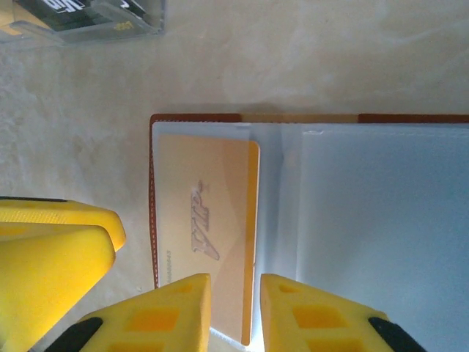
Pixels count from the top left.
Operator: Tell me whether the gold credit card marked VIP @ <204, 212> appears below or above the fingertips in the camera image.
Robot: The gold credit card marked VIP @ <204, 212> appears above the fingertips in the camera image.
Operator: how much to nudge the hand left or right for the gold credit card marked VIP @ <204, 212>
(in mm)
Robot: Roughly 13 mm to the left for the gold credit card marked VIP @ <204, 212>.
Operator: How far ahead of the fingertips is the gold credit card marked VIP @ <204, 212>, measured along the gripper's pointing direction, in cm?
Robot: Around 4 cm forward.
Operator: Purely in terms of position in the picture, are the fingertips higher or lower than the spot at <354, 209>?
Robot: In the picture, the fingertips appear lower than the spot at <354, 209>.
